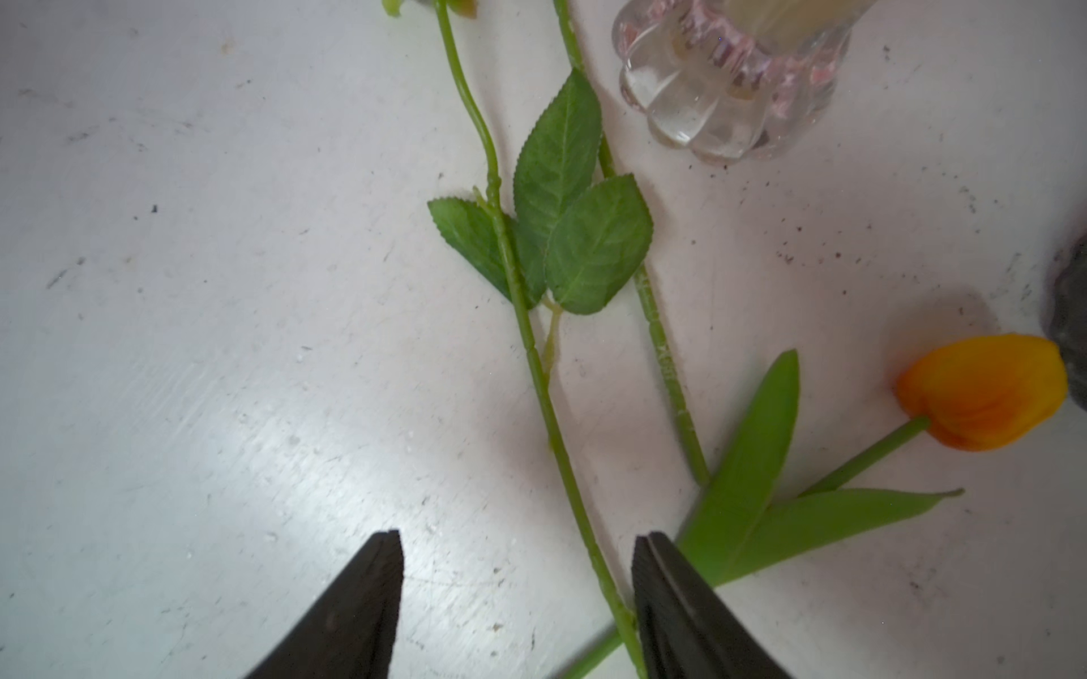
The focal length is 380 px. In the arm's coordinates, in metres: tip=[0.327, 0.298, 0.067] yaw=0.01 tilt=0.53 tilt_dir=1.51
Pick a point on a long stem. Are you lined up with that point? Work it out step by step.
Long stem: at (624, 618)
Spot straight below the gripper: (521, 484)
Gap right in the image ≈ 0.042 m
Gap up in the image ≈ -0.047 m
Image right, in the arm's axes = (cos(yaw), sin(yaw)) = (cos(0.01), sin(0.01)) = (1.000, 0.010)
Image up, in the arm's axes = (-sin(yaw), cos(yaw)) = (-0.010, 1.000)
Move = gap right × image right + gap up × image up = 0.042 × (1.000, 0.010) + (-0.047) × (-0.010, 1.000) = (0.042, -0.047) m
Goal = tip + move = (0.327, 0.298) + (0.042, -0.047) = (0.369, 0.251) m
Length of the move = √(0.042² + (-0.047)²) = 0.063 m
Lined up (within 0.02 m)? 0.063 ≥ 0.02, so no
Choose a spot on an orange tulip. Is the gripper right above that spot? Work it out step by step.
Orange tulip: at (960, 387)
Spot straight below the gripper: (521, 484)
Gap right in the image ≈ 0.155 m
Gap up in the image ≈ 0.038 m
Image right, in the arm's axes = (cos(yaw), sin(yaw)) = (cos(0.01), sin(0.01)) = (1.000, 0.010)
Image up, in the arm's axes = (-sin(yaw), cos(yaw)) = (-0.010, 1.000)
Move = gap right × image right + gap up × image up = 0.155 × (1.000, 0.010) + 0.038 × (-0.010, 1.000) = (0.155, 0.040) m
Goal = tip + move = (0.327, 0.298) + (0.155, 0.040) = (0.482, 0.338) m
Length of the move = √(0.155² + 0.040²) = 0.160 m
Lined up (within 0.02 m)? 0.160 ≥ 0.02, so no
